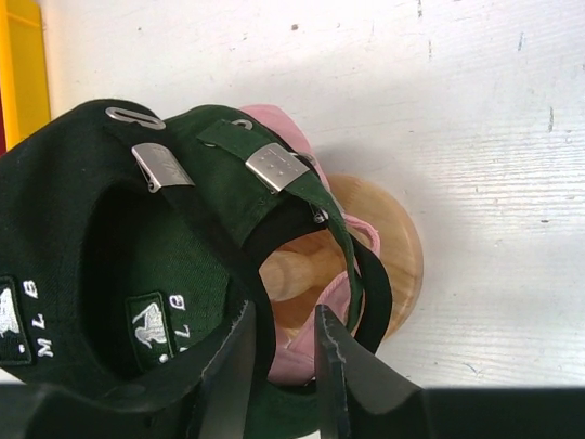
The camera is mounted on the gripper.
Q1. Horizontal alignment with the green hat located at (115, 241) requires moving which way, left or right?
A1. left

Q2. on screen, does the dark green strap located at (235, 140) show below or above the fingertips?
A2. above

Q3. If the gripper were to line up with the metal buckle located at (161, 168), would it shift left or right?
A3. left

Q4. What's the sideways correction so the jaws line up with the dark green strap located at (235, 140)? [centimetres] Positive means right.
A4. -2.2

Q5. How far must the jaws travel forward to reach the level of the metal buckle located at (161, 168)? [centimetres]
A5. 4.4

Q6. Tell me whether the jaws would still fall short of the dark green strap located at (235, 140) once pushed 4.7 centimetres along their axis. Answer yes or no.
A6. yes

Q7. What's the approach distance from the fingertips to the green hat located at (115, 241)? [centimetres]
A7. 2.1

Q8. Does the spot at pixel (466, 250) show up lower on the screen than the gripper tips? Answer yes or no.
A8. no

